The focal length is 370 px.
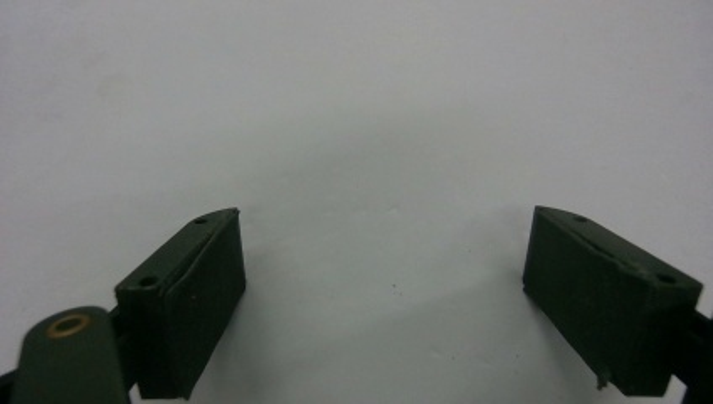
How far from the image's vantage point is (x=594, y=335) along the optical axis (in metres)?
0.067

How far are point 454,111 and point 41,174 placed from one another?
148mm

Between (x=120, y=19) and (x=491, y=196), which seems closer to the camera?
(x=491, y=196)

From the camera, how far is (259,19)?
0.539 ft

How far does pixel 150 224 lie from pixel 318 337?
65 mm

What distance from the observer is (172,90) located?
0.143m

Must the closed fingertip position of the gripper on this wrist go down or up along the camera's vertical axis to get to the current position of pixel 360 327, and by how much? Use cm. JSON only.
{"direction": "down", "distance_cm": 2.7}

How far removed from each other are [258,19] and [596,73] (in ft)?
0.483

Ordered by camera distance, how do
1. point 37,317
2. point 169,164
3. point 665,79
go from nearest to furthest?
point 37,317 → point 169,164 → point 665,79

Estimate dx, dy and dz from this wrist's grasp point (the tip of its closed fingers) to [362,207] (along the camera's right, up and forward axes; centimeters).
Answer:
(-0.8, 0.6, 0.5)

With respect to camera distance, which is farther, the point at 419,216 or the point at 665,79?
the point at 665,79

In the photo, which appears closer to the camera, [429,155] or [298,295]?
[298,295]

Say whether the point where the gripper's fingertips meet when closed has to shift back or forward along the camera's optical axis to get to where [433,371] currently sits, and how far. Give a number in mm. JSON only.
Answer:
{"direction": "back", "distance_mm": 18}

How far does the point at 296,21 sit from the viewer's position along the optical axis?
0.164m

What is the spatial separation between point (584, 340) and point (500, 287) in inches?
1.45

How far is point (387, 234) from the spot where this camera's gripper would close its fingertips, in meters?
0.003

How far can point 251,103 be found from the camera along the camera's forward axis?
140 millimetres

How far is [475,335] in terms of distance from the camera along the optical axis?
10.0 cm

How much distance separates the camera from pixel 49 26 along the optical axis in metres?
0.161

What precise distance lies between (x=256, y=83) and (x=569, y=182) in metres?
0.122

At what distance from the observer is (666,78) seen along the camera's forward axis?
148 mm

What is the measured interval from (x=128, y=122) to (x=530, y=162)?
0.483 feet

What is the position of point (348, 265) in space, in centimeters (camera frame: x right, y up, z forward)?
(-0.2, -1.9, 11.0)

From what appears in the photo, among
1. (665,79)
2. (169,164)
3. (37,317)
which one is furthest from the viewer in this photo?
(665,79)

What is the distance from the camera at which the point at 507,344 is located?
0.325ft

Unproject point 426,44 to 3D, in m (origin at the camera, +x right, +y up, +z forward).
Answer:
(0.030, 0.068, 0.157)

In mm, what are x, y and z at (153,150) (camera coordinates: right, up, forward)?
(-72, 18, 129)
